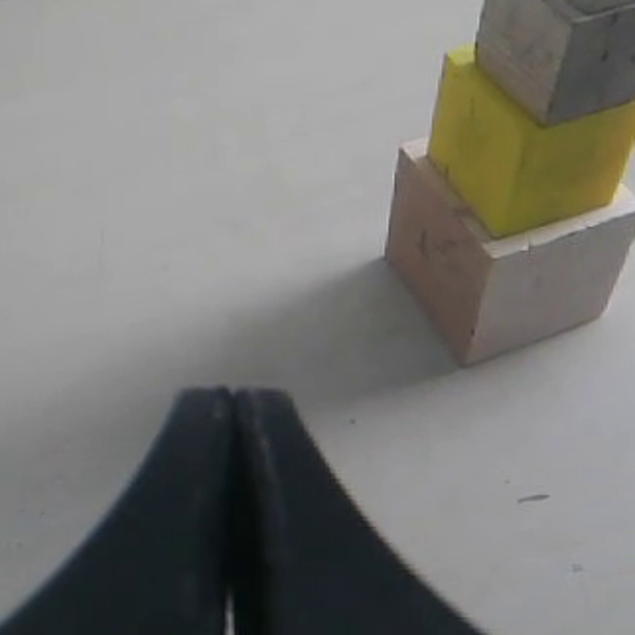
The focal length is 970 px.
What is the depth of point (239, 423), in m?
0.105
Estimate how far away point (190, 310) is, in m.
0.496
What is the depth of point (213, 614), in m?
0.075
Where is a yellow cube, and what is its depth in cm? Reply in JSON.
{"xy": [521, 172], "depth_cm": 39.3}
